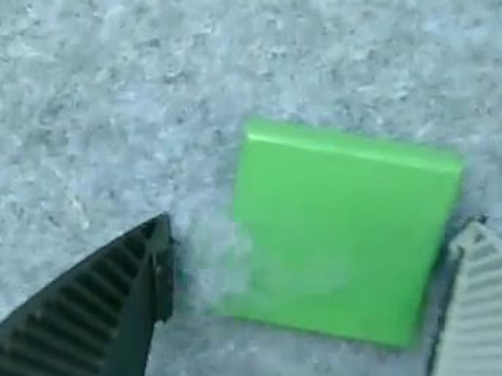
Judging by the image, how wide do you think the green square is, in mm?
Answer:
33mm.
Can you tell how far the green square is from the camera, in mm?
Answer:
106mm.
